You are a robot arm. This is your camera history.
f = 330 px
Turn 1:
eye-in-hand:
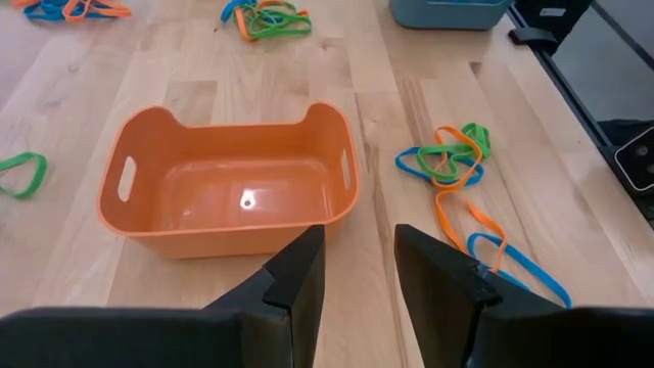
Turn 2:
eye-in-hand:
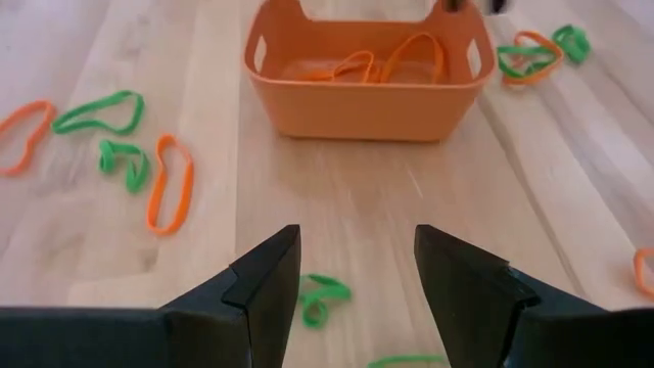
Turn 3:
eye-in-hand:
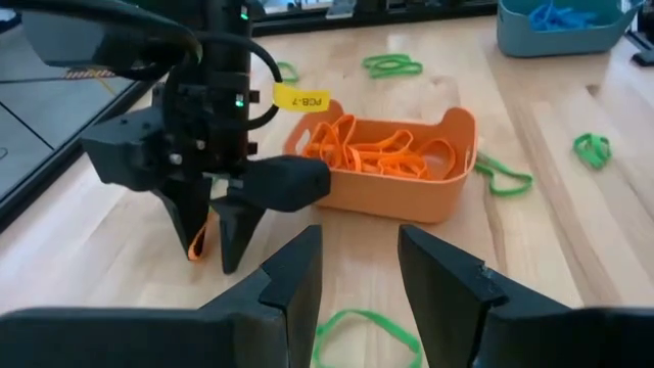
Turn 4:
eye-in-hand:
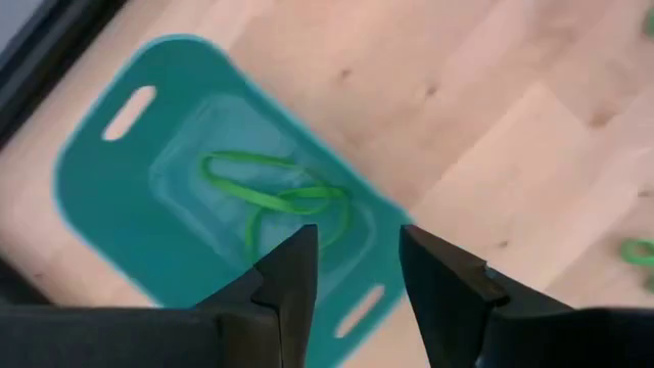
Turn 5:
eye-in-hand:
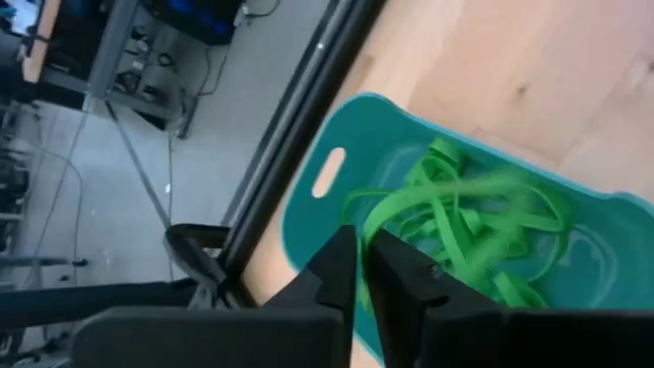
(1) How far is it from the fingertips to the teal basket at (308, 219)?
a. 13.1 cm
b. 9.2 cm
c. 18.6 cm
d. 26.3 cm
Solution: b. 9.2 cm
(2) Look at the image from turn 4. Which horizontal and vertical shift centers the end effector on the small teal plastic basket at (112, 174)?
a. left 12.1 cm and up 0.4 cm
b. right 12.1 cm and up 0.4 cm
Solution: a. left 12.1 cm and up 0.4 cm
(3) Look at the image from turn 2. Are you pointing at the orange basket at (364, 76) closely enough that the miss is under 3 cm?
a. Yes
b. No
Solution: b. No
